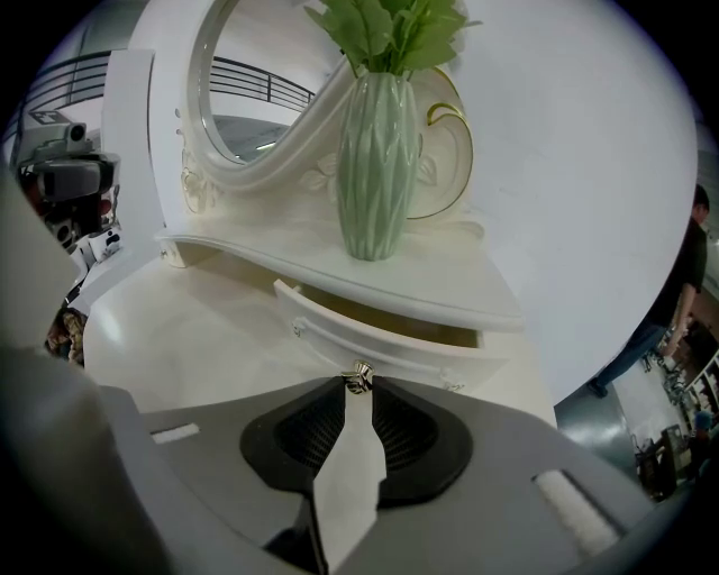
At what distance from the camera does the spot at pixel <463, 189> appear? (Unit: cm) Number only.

15.3

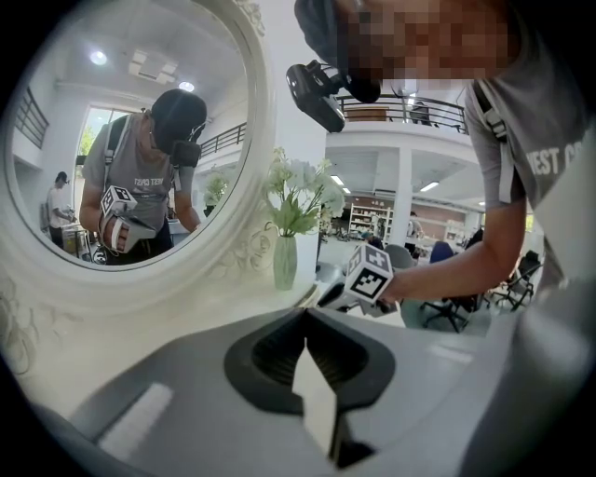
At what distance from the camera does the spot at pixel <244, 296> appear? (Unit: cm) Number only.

28.1

